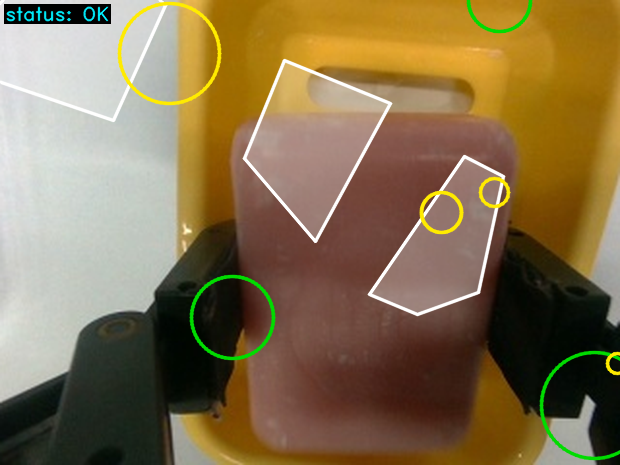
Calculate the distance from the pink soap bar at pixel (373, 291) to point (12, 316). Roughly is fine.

134 mm

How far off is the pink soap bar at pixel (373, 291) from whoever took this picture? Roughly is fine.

72 mm

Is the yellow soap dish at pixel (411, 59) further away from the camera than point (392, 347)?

yes

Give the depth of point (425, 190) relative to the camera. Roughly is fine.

66 mm

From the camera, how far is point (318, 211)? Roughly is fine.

67 mm

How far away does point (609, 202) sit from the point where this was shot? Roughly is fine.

87 mm

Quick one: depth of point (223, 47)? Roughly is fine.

89 mm

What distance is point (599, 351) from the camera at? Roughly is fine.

65 mm

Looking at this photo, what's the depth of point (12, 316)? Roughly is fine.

144 mm

